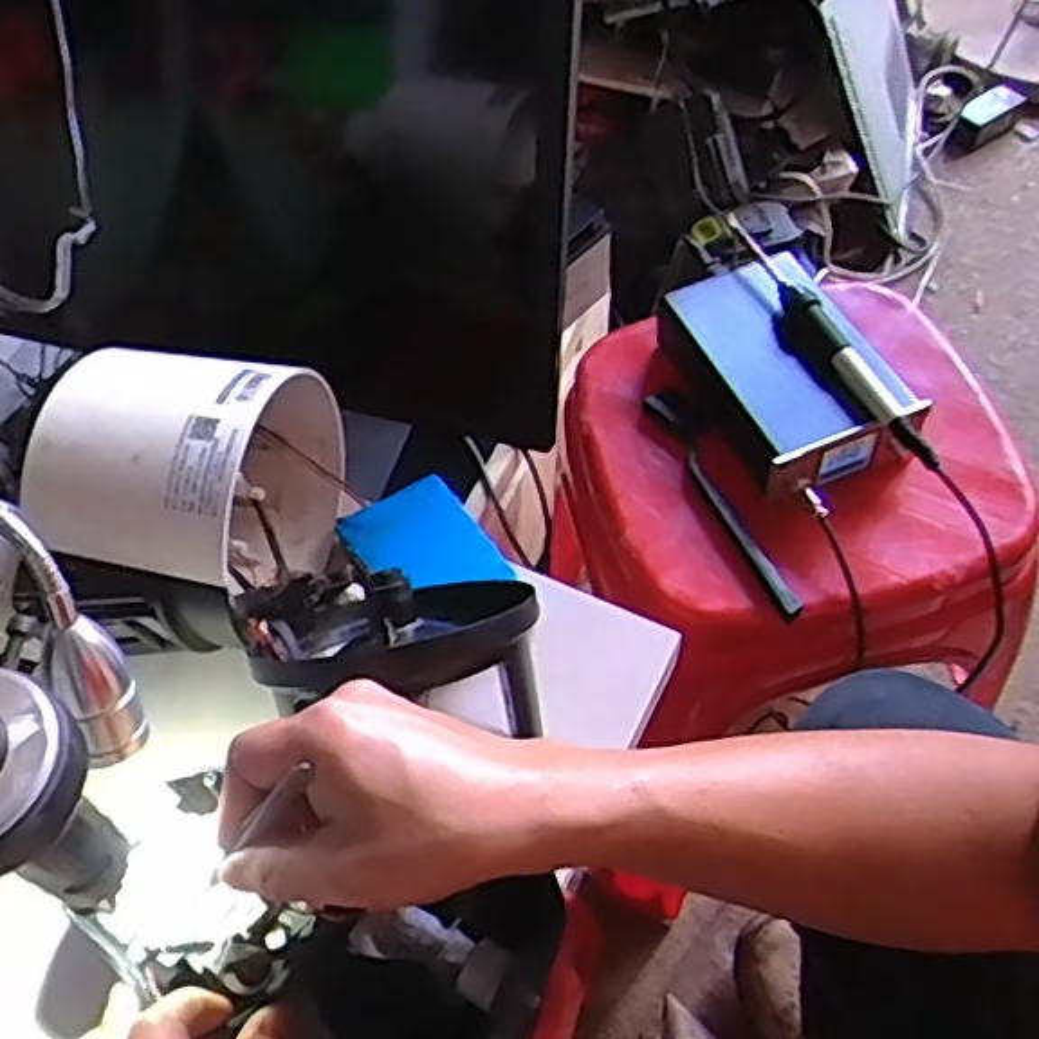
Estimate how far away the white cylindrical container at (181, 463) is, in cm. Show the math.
Edges: (19, 474), (345, 474)
Actual size across the line of sight ~ 16.7 cm
Apparent size = 345 - 19 = 326 px
Focal length ~ 1010 px
Distance from the camera = focal length * actual size / apparent size = 1010 * 16.7 / 326 = 51.7 cm
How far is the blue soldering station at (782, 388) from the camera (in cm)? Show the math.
Edges: (722, 273), (867, 468)
Actual size across the line of sight ~ 15.3 cm
Apparent size = sqrt((867 - 722)**2 + (468 - 273)**2) = 243 px
Distance from the camera = focal length * actual size / apparent size = 1010 * 15.3 / 243 = 63.6 cm
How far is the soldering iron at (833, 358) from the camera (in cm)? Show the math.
Edges: (736, 217), (921, 461)
Actual size across the line of sight ~ 19.1 cm
Apparent size = sqrt((921 - 736)**2 + (461 - 217)**2) = 306 px
Distance from the camera = focal length * actual size / apparent size = 1010 * 19.1 / 306 = 63.0 cm
